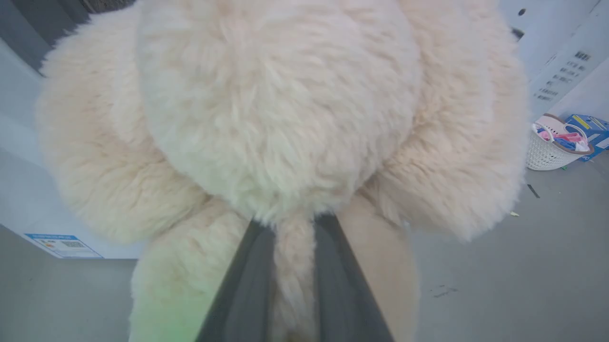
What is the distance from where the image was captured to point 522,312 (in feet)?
1.794

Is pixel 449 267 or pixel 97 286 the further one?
pixel 449 267

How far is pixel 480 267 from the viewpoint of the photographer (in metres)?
0.608

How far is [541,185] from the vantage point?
0.815 meters

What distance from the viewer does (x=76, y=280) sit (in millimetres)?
393

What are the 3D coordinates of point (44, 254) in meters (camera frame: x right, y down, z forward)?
(-0.472, 0.167, 0.403)

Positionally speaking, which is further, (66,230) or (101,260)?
(101,260)

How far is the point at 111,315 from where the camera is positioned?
1.238 feet

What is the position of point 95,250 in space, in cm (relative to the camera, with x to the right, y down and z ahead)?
(-32.8, 13.8, 36.1)

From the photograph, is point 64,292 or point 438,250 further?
point 438,250

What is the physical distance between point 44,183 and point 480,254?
910 mm

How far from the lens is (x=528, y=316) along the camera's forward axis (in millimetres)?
543

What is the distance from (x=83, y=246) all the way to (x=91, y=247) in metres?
0.012

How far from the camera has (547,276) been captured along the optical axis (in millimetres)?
622

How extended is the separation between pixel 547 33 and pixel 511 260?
0.729 m

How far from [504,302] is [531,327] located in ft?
0.265

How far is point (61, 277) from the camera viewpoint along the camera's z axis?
39.0cm
